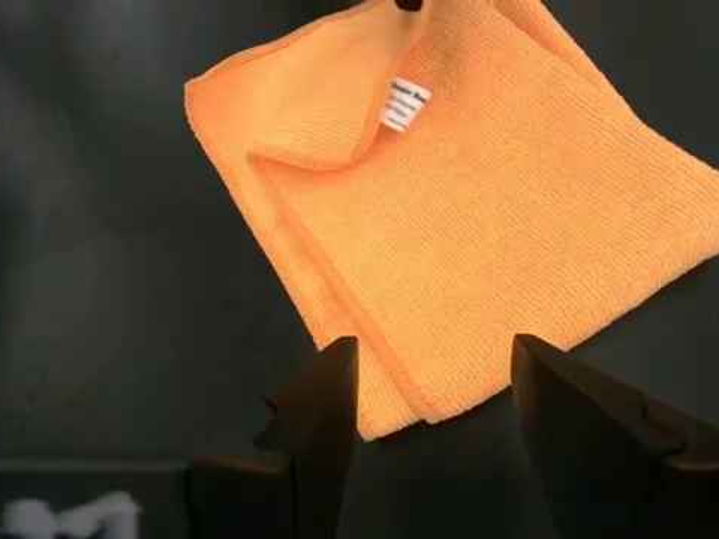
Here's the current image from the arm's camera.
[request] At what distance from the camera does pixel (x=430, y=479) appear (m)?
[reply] Close to 0.177 m.
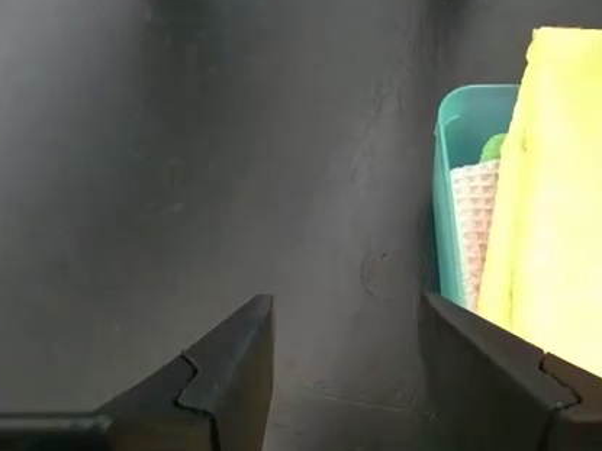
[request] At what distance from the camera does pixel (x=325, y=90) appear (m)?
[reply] Close to 0.325 m.
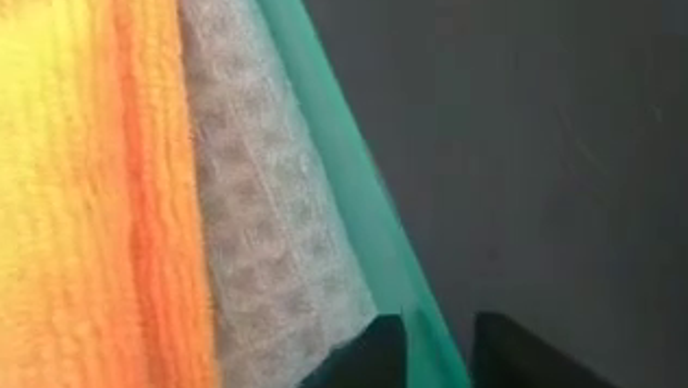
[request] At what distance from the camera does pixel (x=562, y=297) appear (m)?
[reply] Close to 0.164 m.
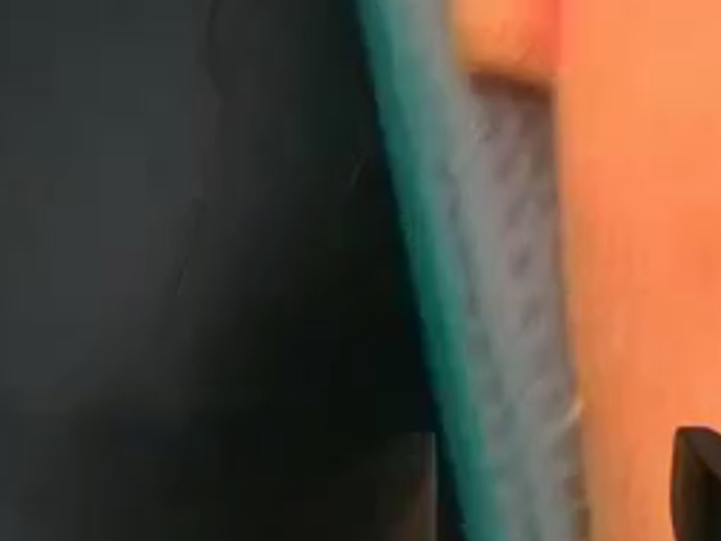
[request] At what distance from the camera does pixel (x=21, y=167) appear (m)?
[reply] Close to 0.186 m.
